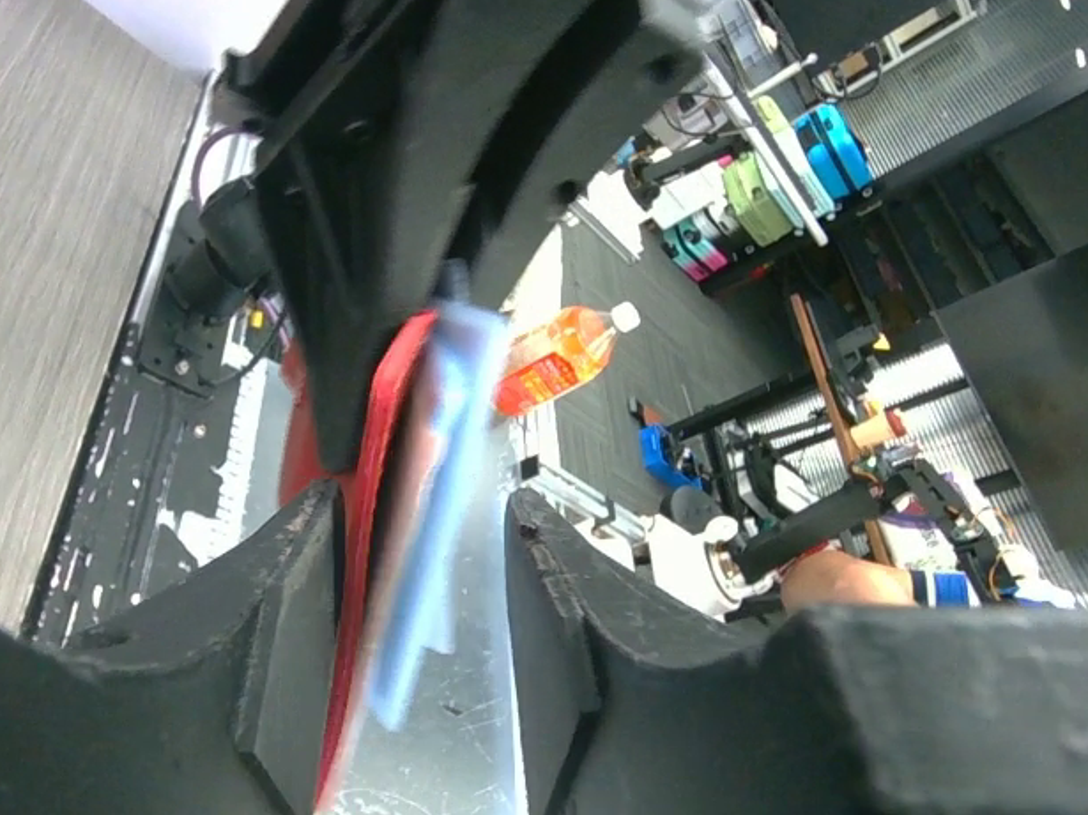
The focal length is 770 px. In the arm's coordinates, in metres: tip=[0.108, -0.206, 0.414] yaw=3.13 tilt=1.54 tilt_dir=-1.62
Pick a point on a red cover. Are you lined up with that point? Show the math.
Red cover: pixel (393, 377)
Going straight down, the gripper lands at: (420, 490)
Gap right in the image ≈ -0.010 m
Gap up in the image ≈ 0.021 m
Image right, in the arm's axes = (cos(yaw), sin(yaw)) = (cos(3.13), sin(3.13)) = (-1.000, 0.012)
Image up, in the arm's axes = (-sin(yaw), cos(yaw)) = (-0.012, -1.000)
Move = gap right × image right + gap up × image up = -0.010 × (-1.000, 0.012) + 0.021 × (-0.012, -1.000) = (0.010, -0.021) m
Goal = tip + move = (0.108, -0.206) + (0.010, -0.021) = (0.118, -0.227) m
Distance to move = √(0.010² + (-0.021)²) = 0.023 m
Lined up (within 0.02 m)? 0.023 ≥ 0.02, so no
